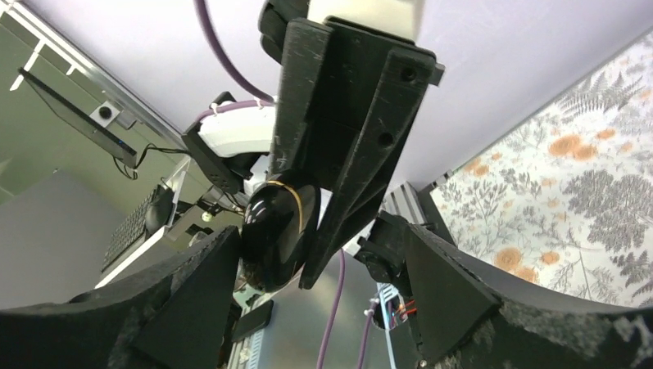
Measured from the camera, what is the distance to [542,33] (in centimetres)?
68.2

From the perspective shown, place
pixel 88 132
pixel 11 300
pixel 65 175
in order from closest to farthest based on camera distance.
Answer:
pixel 88 132 → pixel 11 300 → pixel 65 175

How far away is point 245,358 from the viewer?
31.97 inches

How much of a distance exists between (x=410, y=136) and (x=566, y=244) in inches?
15.80

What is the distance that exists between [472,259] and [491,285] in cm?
1.9

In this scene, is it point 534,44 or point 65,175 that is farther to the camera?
point 65,175

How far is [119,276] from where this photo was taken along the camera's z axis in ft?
2.691

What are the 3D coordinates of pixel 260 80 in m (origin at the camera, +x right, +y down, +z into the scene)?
(-0.136, -0.212, 0.723)

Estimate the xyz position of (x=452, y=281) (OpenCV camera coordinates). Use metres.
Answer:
(0.034, 0.026, 0.094)

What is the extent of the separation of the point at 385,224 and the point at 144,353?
0.452 m

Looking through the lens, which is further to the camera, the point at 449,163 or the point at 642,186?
the point at 449,163

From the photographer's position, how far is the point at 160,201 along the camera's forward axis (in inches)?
27.30

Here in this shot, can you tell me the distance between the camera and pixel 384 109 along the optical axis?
0.172 metres

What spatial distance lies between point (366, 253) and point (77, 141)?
8.602 feet

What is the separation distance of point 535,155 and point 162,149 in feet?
2.417

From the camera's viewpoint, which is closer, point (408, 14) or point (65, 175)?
point (408, 14)

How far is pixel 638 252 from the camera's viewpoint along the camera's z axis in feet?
1.257

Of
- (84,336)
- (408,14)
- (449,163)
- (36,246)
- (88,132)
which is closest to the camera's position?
(84,336)

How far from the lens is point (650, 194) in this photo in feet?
1.365

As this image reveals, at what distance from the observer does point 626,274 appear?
0.377m

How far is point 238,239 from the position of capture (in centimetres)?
14.7

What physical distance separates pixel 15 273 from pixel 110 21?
1.796 m

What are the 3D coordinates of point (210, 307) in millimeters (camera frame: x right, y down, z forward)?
(-37, 39, 111)
